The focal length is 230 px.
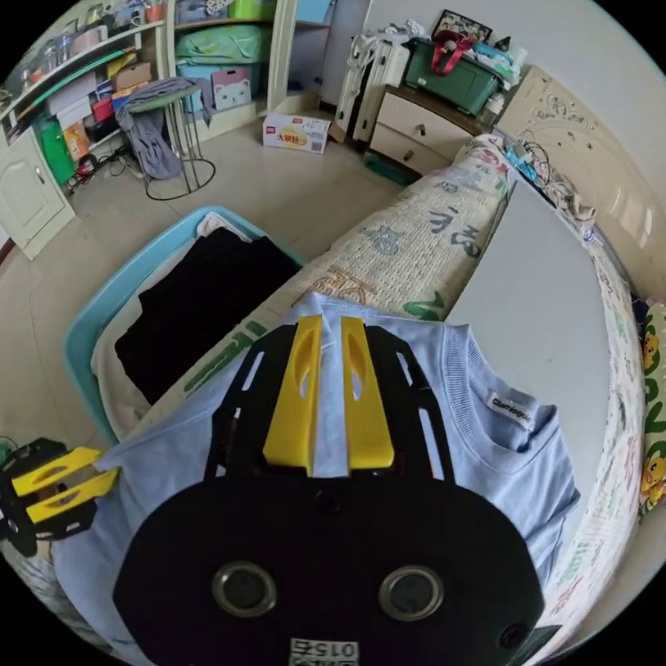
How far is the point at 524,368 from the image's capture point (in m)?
0.26

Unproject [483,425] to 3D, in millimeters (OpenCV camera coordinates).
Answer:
(164, 102, 210)

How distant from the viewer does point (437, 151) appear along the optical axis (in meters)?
1.04

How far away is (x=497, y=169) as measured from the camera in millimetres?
646

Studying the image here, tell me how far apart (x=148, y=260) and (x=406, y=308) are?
0.63 meters

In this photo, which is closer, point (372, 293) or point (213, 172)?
point (372, 293)

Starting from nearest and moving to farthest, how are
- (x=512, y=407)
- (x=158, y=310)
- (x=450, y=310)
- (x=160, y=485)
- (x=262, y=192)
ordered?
(x=160, y=485) → (x=512, y=407) → (x=450, y=310) → (x=158, y=310) → (x=262, y=192)

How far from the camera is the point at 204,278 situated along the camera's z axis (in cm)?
42.9

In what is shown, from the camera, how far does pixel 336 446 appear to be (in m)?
0.18

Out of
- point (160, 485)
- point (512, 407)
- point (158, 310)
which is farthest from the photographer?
point (158, 310)

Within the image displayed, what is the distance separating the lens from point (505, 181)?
602mm

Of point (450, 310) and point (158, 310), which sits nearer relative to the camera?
point (450, 310)

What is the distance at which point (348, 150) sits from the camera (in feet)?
4.79

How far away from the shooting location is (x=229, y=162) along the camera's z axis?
1194mm

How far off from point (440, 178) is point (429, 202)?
6.78 inches

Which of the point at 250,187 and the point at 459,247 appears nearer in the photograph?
the point at 459,247

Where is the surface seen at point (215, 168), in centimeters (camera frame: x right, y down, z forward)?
(-76.2, -105.6, 115.0)

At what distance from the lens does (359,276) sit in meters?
0.29

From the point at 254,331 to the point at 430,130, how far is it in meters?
1.53

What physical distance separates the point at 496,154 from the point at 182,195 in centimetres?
170.3

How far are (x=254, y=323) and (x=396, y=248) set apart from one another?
9.04 inches

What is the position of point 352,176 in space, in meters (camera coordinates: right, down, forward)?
(0.131, -1.039, 1.326)

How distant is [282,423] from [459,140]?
1.57m
